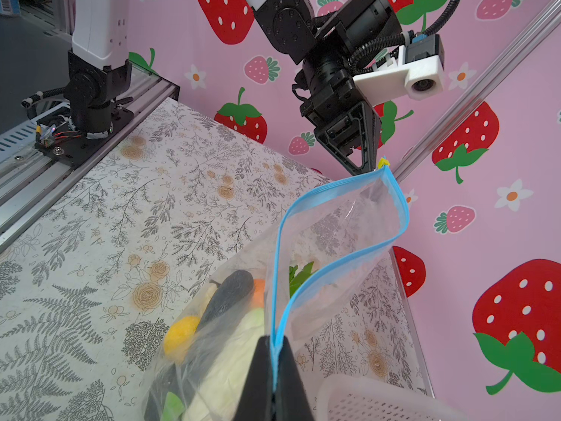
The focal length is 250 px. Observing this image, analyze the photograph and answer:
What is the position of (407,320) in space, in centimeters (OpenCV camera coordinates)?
(28.4, 23.2, 57.6)

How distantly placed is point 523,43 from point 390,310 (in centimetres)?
64.8

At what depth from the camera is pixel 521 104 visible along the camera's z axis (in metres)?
0.572

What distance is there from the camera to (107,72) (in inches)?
15.72

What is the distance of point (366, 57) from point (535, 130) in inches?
18.47

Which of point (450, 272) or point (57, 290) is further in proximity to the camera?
point (450, 272)

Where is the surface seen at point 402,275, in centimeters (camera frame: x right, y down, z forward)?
(32.9, 16.6, 69.4)

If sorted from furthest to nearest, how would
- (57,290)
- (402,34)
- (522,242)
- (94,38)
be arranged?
(522,242), (94,38), (57,290), (402,34)

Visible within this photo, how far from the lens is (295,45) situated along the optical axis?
313 millimetres

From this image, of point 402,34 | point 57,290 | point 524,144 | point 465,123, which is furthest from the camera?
point 465,123

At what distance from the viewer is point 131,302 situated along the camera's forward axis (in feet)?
1.129

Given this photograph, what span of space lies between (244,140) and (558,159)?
66.9 centimetres

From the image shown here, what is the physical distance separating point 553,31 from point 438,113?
24.7cm

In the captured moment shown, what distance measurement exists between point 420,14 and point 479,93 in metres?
0.247

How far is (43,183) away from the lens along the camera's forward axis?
15.21 inches

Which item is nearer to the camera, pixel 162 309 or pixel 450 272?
pixel 162 309

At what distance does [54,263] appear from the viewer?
32.9 centimetres

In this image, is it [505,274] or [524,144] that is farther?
[524,144]

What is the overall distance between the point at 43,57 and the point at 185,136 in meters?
0.346

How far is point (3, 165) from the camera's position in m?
0.372

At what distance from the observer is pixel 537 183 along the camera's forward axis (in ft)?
1.606

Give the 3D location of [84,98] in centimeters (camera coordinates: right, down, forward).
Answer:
(-33.1, -17.8, 41.3)

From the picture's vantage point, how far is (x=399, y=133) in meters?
0.769
